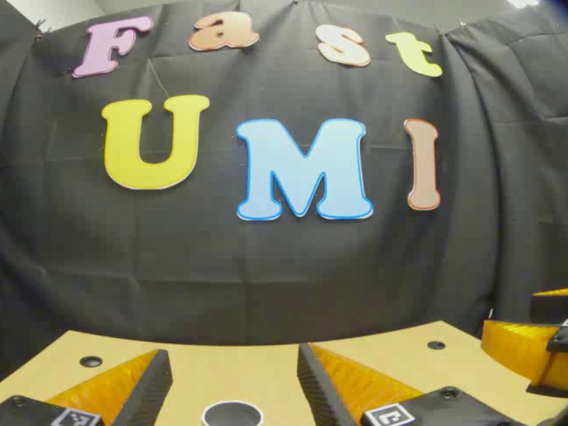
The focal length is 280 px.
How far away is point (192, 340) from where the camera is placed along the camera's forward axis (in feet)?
2.31

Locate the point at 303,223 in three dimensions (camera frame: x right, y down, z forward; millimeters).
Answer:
(55, 32, 767)

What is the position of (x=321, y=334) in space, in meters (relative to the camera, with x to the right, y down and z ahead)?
(0.128, 0.409, 0.767)

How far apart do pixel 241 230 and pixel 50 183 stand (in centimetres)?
63.0

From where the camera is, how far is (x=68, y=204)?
0.65 meters

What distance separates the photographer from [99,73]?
2.180 ft

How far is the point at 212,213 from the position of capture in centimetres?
72.9

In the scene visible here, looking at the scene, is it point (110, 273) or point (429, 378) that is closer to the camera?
point (429, 378)

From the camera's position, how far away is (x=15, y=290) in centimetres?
59.1

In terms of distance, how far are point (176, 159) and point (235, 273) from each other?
1.286ft

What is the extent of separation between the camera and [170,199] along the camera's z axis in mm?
711

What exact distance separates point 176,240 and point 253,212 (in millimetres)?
227

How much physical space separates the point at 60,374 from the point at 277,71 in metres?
1.12

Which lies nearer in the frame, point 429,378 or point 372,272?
point 429,378

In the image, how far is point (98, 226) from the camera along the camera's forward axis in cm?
66.6

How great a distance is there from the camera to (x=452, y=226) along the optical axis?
74.6cm

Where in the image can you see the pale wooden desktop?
(242, 369)
